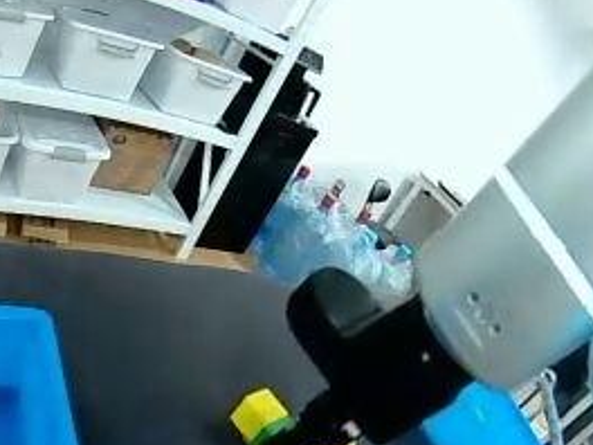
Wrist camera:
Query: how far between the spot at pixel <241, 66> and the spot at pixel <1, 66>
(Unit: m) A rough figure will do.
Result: ~0.96 meters
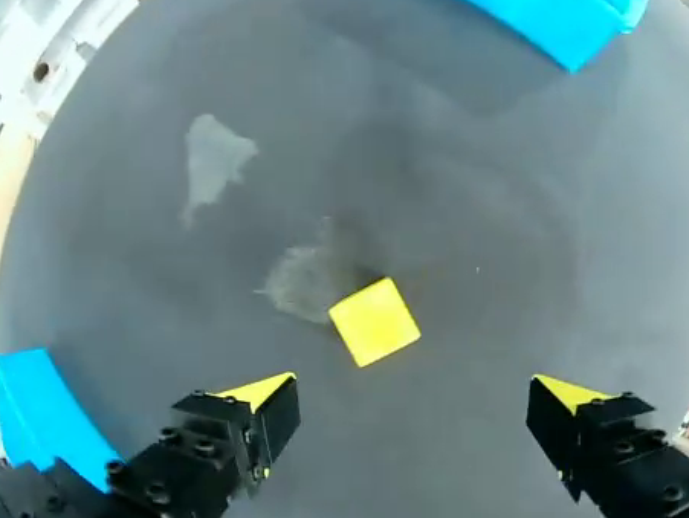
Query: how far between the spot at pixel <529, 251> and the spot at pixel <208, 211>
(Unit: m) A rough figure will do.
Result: ~0.19 meters
